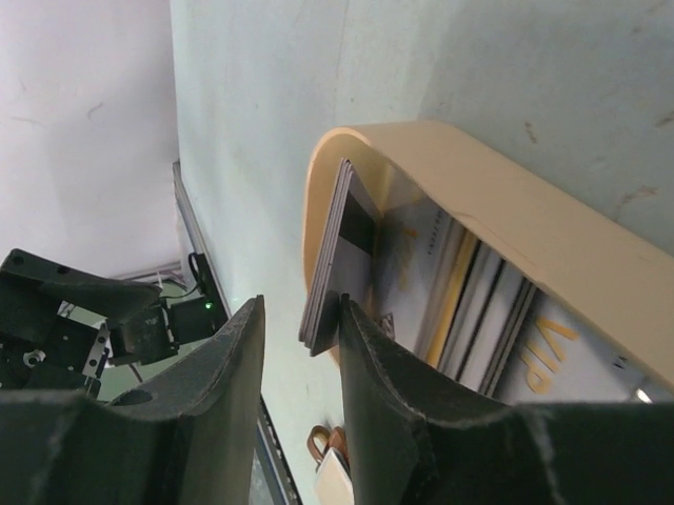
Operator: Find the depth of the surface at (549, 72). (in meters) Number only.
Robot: 0.13
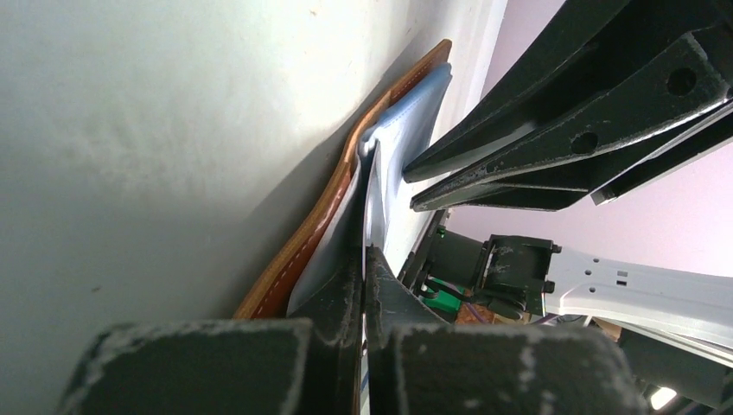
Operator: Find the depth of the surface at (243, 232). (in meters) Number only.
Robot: 0.08
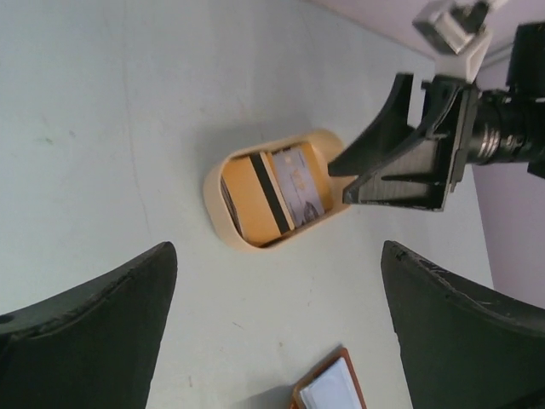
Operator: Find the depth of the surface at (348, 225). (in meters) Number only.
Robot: 0.49
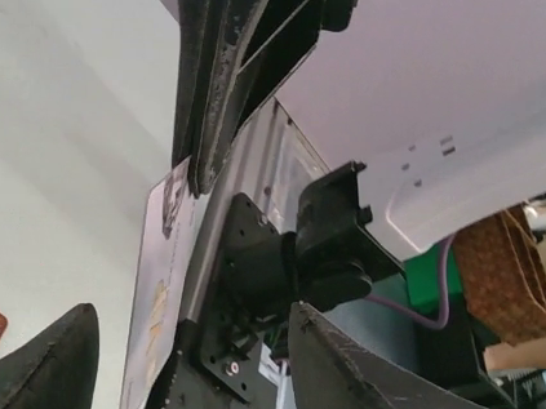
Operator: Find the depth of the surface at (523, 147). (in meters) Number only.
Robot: 0.34
